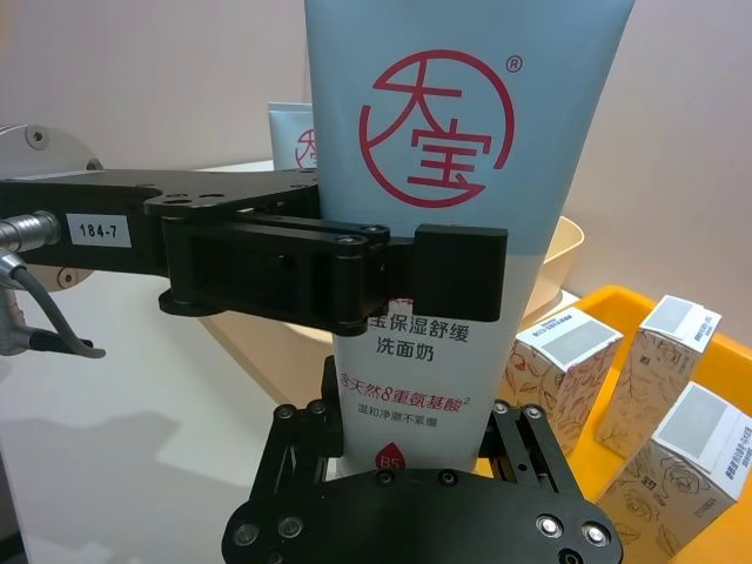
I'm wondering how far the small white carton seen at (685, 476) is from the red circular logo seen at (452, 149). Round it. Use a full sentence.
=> A straight line from the red circular logo seen at (452, 149) to the small white carton seen at (685, 476) would be 18 cm long.
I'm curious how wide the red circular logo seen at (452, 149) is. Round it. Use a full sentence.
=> Measured across, the red circular logo seen at (452, 149) comes to 3 cm.
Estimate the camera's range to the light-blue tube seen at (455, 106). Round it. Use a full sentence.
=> The light-blue tube seen at (455, 106) is at a depth of 9 cm.
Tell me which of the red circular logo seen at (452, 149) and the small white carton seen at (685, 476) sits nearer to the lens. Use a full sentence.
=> Of the red circular logo seen at (452, 149) and the small white carton seen at (685, 476), the shallower in depth is the red circular logo.
